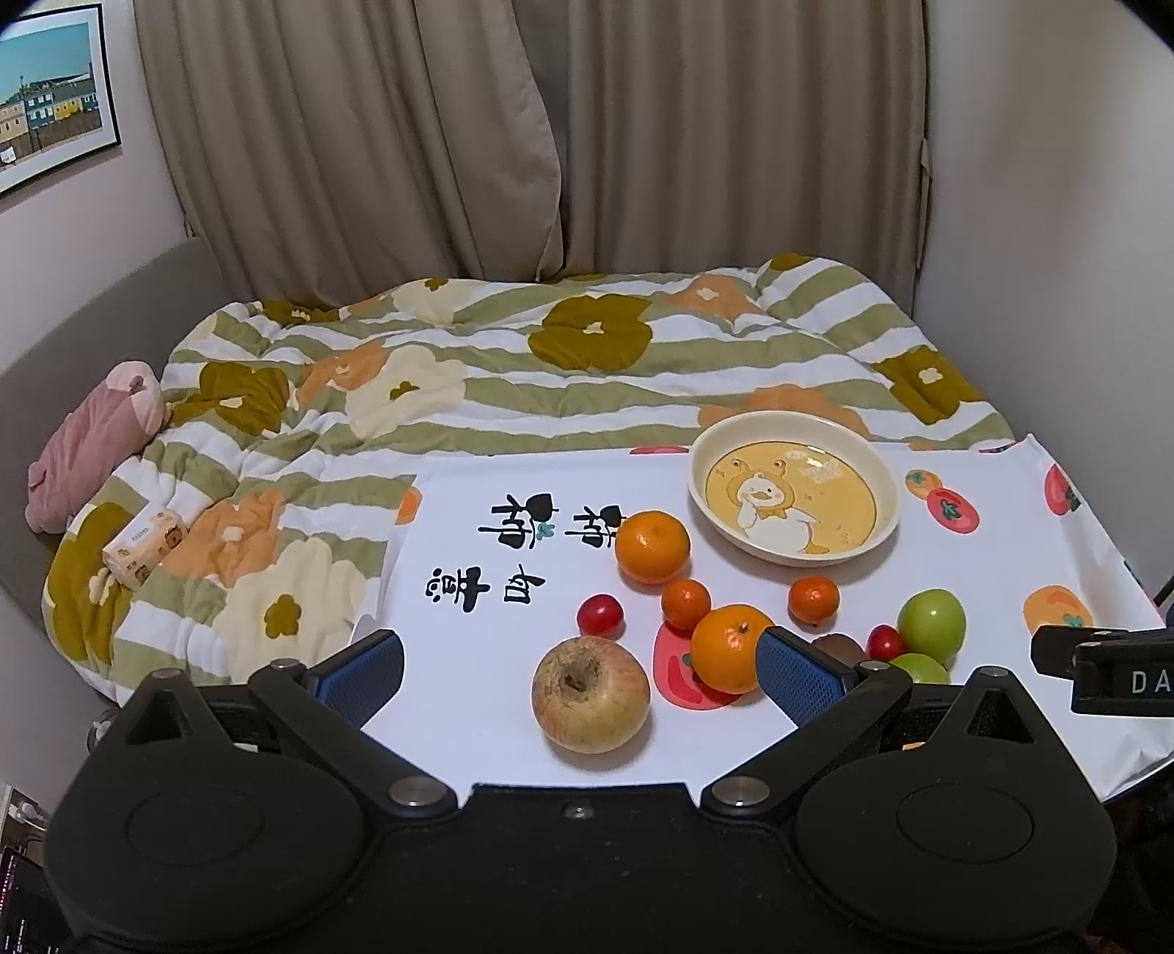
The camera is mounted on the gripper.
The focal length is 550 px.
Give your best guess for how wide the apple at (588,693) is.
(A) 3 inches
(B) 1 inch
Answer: A
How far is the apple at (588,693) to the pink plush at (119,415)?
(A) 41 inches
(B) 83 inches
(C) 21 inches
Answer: A
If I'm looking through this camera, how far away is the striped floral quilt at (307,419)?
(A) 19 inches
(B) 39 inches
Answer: B
